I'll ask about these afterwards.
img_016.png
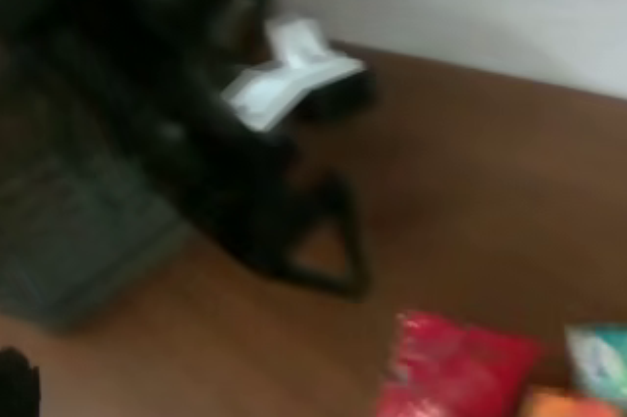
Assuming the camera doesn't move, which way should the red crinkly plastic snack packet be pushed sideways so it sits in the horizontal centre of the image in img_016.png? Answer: Left.
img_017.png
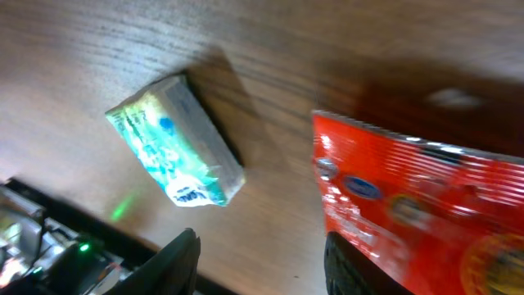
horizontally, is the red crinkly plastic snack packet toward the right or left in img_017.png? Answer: Right.
